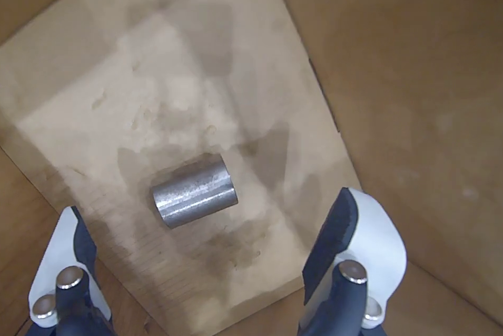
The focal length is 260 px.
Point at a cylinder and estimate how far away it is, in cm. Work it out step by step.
Location: (193, 195)
Endpoints: (156, 207), (230, 177)
Apparent size = sqrt((230 - 156)^2 + (207 - 177)^2) = 80 px
Actual size: about 5.1 cm
Distance from the camera = focal length * actual size / apparent size = 260 * 5.1 / 80 = 16.6 cm
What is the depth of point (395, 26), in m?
0.098
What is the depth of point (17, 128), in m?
0.173
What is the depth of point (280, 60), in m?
0.179
